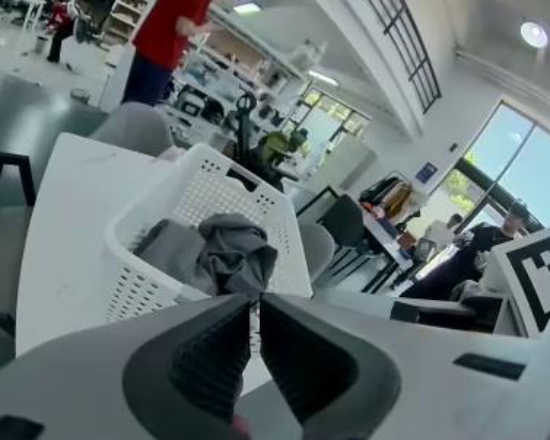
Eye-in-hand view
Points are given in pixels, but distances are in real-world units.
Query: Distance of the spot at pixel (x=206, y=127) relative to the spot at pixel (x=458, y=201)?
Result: Best guess: 541.7 centimetres.
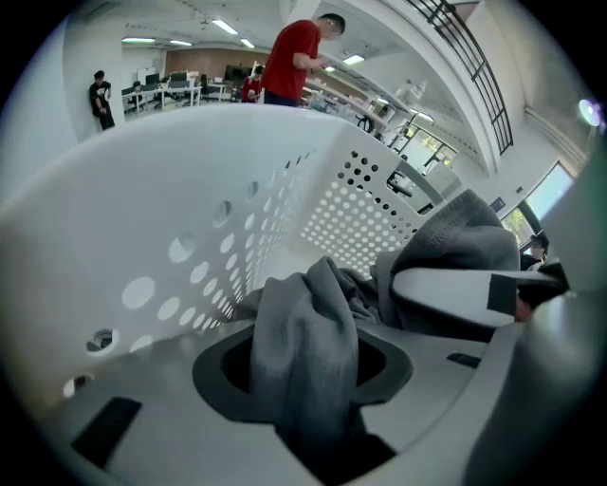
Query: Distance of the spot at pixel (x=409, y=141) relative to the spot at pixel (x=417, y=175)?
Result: Best guess: 692.5 centimetres.
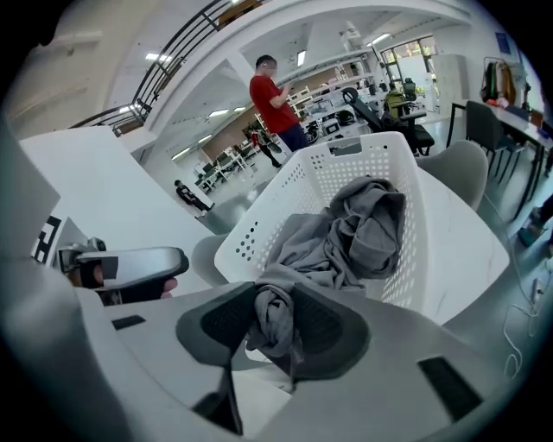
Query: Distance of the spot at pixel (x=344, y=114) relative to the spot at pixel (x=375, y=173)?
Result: Best guess: 270.8 centimetres.
